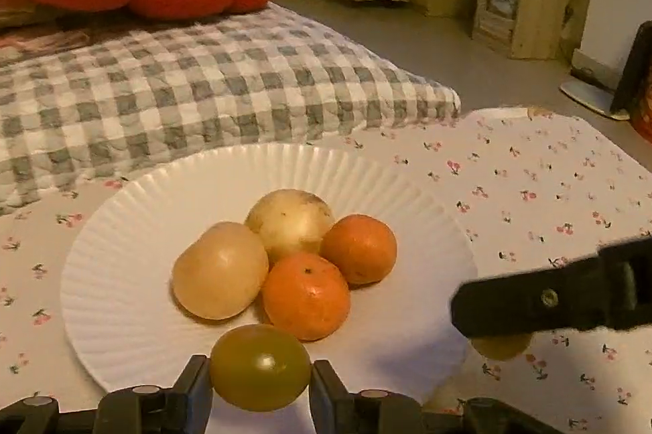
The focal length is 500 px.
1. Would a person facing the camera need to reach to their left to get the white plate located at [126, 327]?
No
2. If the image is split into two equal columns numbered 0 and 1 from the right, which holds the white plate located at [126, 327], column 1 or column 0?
Column 1
